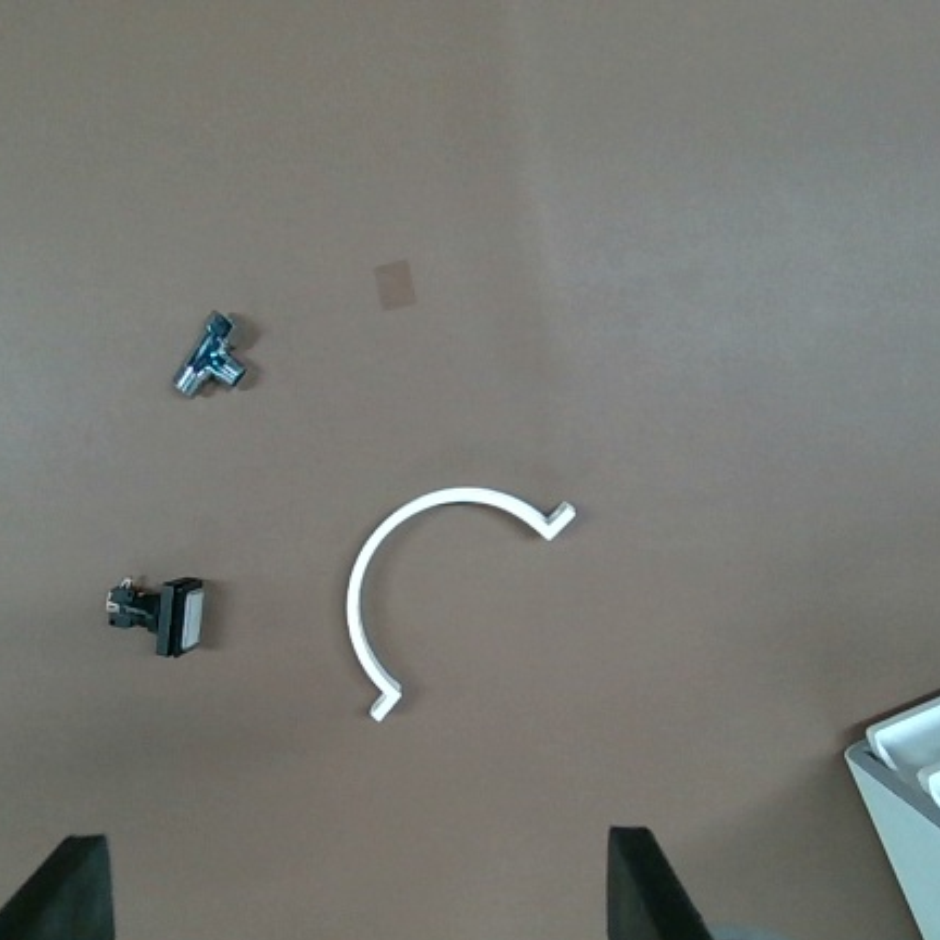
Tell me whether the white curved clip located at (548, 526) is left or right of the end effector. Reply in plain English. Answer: Relative to the gripper, the white curved clip located at (548, 526) is on the right.
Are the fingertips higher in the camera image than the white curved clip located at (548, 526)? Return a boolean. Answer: False.
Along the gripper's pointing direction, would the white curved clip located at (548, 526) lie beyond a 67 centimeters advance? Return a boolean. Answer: False
